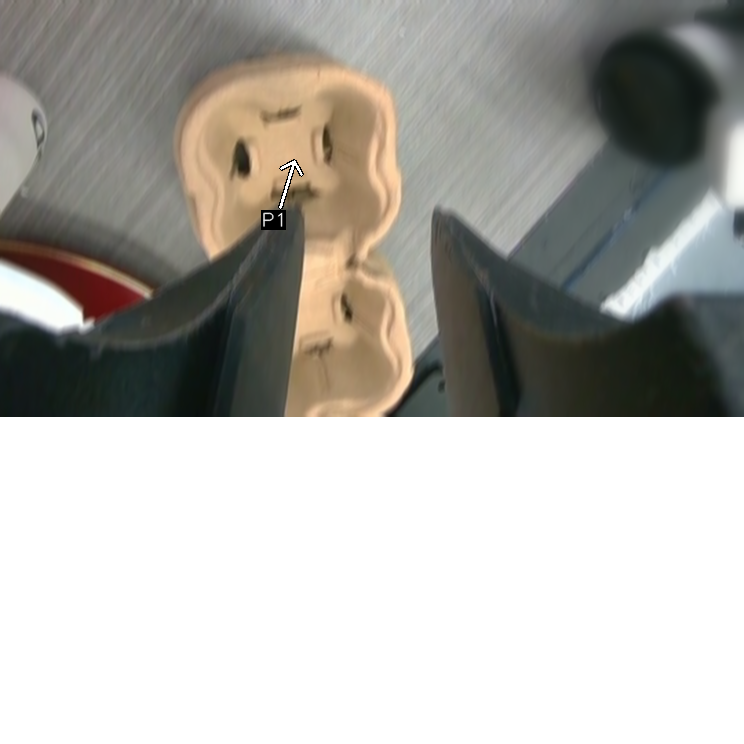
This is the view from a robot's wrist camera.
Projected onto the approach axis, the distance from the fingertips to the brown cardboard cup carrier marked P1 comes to 107mm.
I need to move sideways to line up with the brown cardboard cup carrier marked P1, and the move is 42mm to the left.
